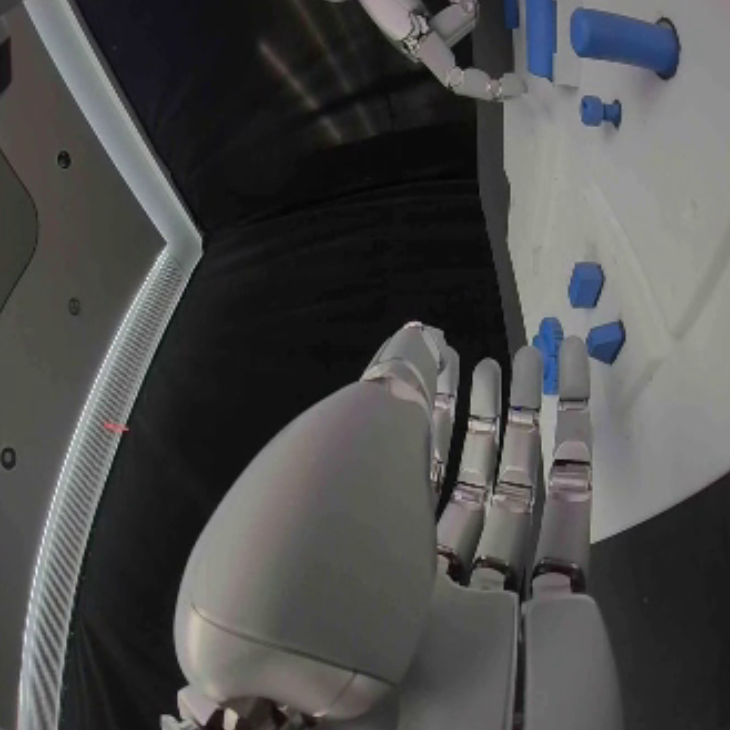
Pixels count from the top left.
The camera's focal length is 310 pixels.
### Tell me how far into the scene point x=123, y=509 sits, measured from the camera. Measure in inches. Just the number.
37.9

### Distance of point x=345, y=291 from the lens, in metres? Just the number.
1.115

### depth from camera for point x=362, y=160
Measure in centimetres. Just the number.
129.0

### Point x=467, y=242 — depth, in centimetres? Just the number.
104.0

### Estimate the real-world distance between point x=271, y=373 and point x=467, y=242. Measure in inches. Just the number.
31.5

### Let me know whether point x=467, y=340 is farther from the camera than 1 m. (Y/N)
N

